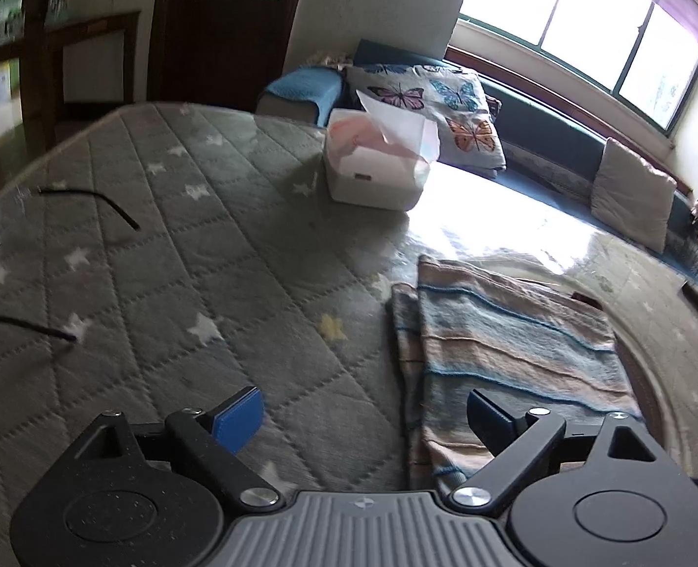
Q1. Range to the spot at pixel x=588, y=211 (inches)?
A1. 63.8 inches

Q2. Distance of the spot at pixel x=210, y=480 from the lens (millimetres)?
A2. 64 millimetres

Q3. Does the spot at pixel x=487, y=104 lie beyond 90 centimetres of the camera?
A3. yes

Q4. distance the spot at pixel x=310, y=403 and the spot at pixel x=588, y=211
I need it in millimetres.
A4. 1986 millimetres

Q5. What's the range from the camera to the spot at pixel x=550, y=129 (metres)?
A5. 1.537 metres

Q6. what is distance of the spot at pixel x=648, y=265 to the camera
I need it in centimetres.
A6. 48.3 centimetres

